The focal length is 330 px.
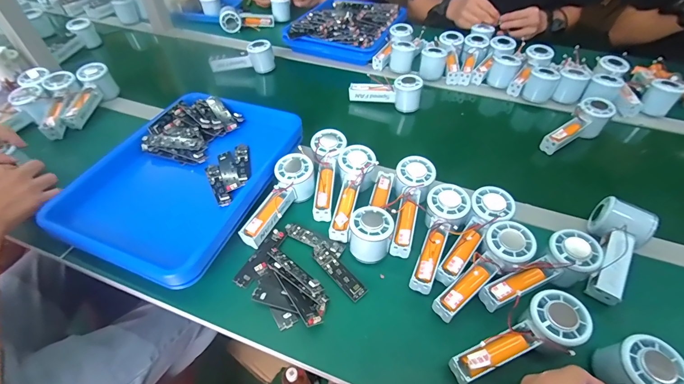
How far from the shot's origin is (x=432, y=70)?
0.760 metres

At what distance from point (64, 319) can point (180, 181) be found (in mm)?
397

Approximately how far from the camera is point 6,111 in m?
0.617

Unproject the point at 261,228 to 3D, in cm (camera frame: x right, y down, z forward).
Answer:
(-11.4, 5.1, 46.1)

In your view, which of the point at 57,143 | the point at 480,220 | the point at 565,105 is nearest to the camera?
the point at 480,220

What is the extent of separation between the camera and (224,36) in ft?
3.130

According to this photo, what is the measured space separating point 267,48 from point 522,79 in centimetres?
57.8

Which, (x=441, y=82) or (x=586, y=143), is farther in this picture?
(x=441, y=82)

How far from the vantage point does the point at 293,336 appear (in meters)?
0.390

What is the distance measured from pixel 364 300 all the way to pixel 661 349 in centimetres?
30.4

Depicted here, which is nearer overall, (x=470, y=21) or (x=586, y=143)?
(x=586, y=143)

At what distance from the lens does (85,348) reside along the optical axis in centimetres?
51.5

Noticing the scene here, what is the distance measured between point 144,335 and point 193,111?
39.3cm

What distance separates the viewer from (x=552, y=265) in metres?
0.408

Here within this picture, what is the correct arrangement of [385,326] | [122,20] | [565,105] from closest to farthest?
[385,326] → [565,105] → [122,20]

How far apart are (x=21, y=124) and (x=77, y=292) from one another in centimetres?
34.3

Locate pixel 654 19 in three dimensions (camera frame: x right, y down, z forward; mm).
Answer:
(783, -432, 821)

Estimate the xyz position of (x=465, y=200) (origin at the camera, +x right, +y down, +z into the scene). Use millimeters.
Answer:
(170, 12, 453)

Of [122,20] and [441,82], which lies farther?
[122,20]

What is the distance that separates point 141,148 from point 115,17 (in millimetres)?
722

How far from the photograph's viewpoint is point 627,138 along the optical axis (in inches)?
28.33

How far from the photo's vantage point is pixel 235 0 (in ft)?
3.521

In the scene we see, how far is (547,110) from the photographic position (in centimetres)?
73.3
